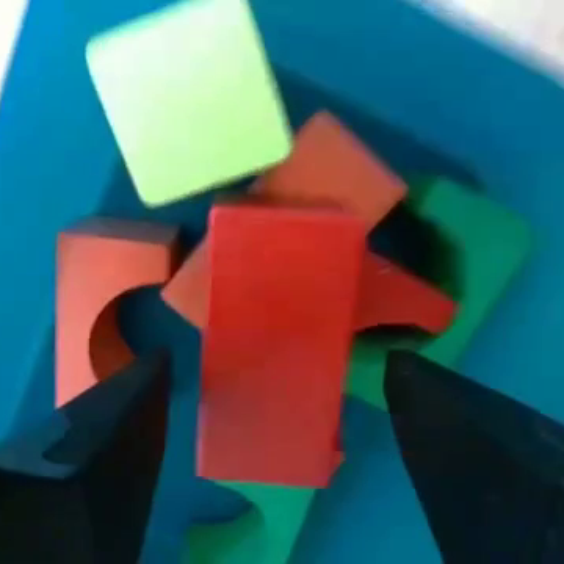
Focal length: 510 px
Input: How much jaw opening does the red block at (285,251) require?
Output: ~1.2 in
